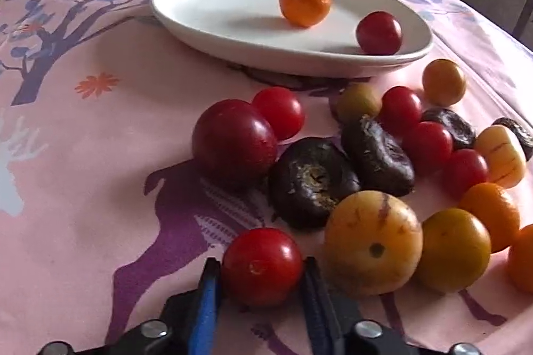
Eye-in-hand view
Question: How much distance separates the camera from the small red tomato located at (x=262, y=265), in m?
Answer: Its depth is about 0.106 metres.

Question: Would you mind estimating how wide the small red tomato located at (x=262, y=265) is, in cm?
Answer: Maybe 2.8 centimetres.

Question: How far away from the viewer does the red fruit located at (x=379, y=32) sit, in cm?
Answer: 21.9 centimetres from the camera.

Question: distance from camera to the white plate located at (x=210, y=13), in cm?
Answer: Around 27.7 centimetres.

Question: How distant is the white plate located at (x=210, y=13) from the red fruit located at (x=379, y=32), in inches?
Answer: It's about 6.2 inches.

